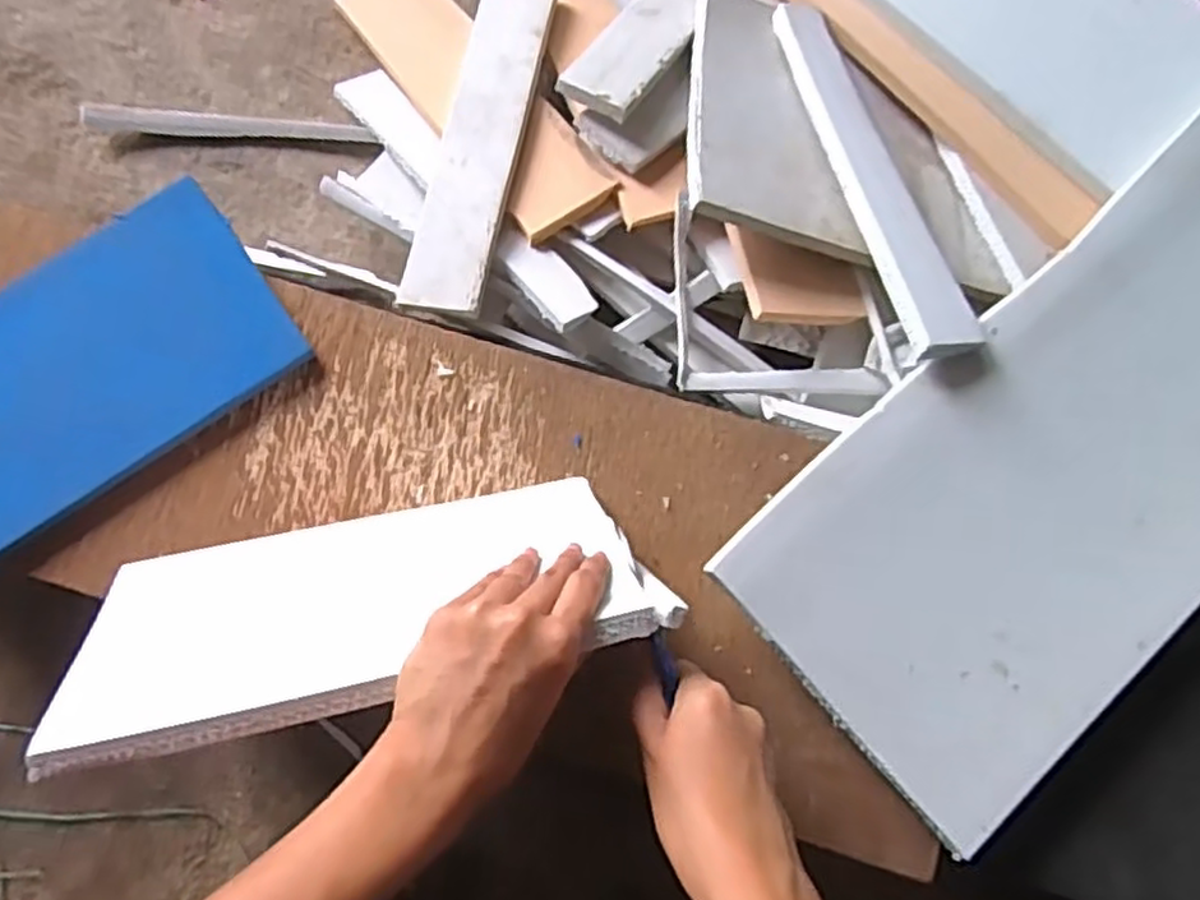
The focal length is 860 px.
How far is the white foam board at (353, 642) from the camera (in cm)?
45.7
